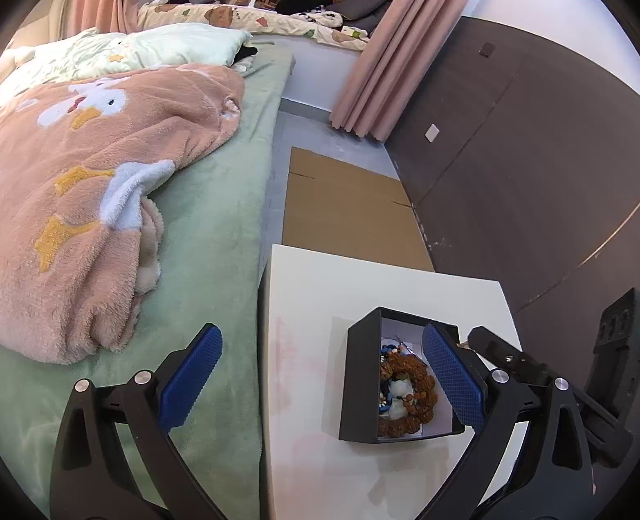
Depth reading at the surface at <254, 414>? 18.2 cm
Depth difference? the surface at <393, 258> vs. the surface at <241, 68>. 46.6 cm
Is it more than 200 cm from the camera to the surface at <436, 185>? No
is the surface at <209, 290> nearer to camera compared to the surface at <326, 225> Yes
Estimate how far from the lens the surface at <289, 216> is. 95.4 cm
